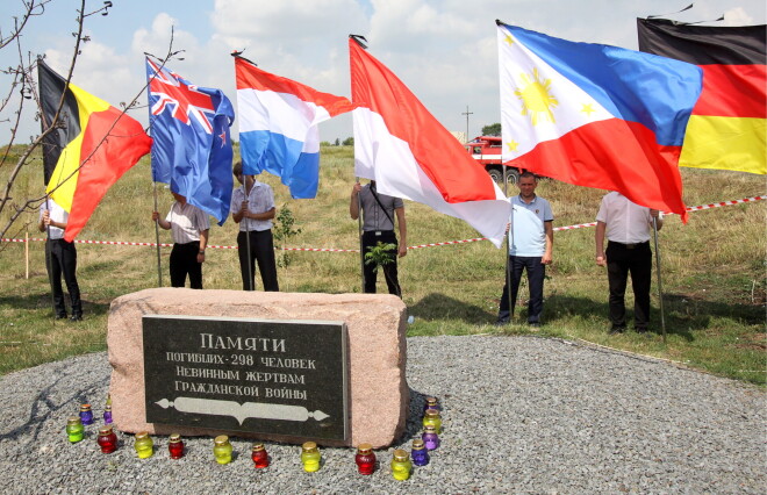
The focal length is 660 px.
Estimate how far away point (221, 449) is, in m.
3.98
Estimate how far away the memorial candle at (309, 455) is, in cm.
384.8
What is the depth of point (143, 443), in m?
4.12
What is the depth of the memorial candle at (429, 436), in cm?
403.1
